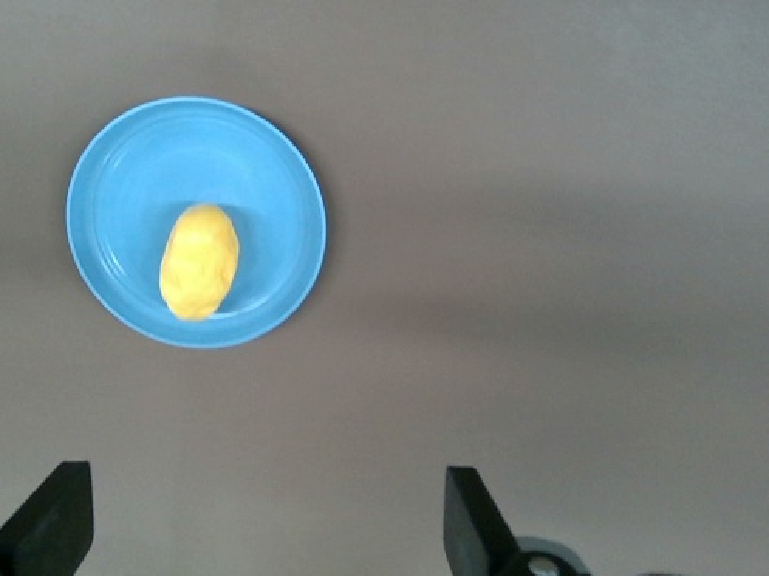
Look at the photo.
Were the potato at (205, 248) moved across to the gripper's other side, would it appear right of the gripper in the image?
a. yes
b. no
a
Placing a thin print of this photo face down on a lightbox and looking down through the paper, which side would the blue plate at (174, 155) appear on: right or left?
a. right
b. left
a
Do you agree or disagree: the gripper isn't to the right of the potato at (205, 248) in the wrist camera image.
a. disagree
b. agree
a
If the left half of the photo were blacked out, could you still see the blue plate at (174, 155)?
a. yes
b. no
b
